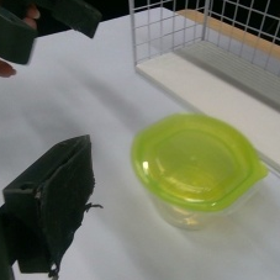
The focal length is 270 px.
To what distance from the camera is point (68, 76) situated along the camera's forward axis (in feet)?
1.417

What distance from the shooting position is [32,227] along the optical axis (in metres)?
0.070

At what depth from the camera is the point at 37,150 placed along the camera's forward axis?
1.050 ft

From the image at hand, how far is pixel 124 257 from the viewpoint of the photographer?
0.748 ft

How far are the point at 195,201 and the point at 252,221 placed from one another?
0.297 ft

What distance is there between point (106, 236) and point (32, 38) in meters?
0.168

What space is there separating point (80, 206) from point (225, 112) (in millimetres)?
280

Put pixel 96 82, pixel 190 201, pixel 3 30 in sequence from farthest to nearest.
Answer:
pixel 96 82, pixel 190 201, pixel 3 30

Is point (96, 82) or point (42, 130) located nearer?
point (42, 130)

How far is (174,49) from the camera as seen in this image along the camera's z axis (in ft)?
1.491

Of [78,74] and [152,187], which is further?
[78,74]

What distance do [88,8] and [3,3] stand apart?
2.71 inches

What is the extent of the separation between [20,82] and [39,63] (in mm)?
56

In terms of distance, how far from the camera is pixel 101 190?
0.277 meters

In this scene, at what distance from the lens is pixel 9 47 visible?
16.5cm

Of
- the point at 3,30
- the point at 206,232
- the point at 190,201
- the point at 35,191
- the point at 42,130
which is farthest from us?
the point at 42,130

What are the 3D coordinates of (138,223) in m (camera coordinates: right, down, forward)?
(-0.001, 0.077, 0.248)

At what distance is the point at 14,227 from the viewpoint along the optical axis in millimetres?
71

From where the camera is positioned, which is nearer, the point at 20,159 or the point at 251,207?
the point at 251,207

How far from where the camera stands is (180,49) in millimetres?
454

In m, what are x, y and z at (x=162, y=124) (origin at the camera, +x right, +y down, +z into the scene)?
(0.021, -0.015, 0.249)

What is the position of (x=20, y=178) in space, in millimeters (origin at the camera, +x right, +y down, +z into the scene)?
(-31, 10, 74)

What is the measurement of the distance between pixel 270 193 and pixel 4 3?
29.8cm
